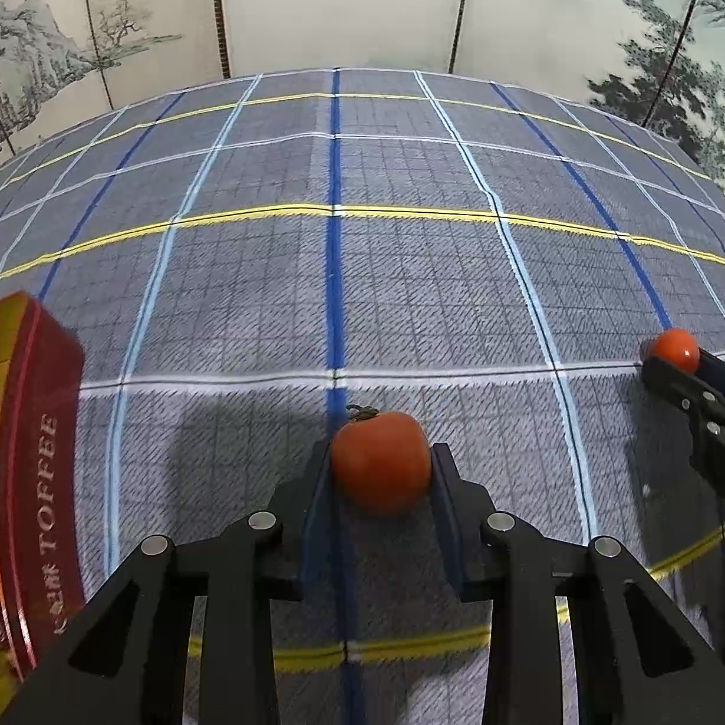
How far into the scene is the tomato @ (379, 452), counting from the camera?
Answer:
9.9 cm
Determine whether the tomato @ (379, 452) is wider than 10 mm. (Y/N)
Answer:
Y
